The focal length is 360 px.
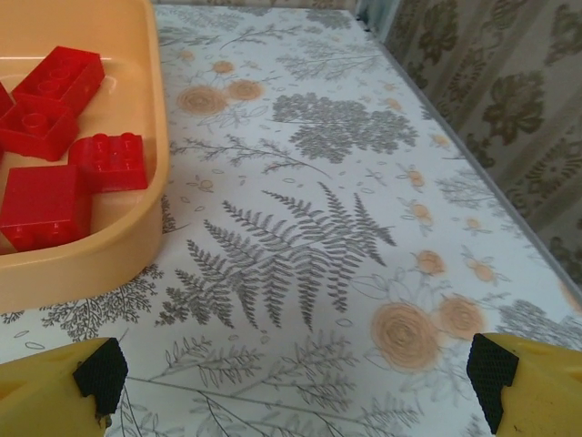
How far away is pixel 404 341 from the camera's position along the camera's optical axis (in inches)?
7.94

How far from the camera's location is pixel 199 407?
166mm

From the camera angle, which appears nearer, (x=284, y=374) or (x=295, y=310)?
(x=284, y=374)

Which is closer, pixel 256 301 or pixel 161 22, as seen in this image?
pixel 256 301

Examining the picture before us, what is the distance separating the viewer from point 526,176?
335mm

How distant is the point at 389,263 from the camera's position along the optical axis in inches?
9.13

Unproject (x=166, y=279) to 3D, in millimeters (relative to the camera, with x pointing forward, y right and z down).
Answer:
(200, -72, 35)

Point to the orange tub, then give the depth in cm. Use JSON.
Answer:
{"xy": [91, 264], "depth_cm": 14.6}

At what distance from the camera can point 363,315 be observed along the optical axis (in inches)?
8.15

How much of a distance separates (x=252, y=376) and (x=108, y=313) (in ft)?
0.268

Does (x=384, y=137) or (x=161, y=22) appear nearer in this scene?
(x=384, y=137)

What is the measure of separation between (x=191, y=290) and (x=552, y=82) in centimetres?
33.5

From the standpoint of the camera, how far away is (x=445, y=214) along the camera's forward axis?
0.875 ft

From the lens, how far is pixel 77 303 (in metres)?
0.184

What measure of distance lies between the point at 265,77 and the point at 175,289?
222 mm

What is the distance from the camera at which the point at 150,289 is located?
0.195 metres

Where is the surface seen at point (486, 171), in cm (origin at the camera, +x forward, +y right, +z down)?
(37.6, 20.6, -5.0)

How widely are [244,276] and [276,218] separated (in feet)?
0.157
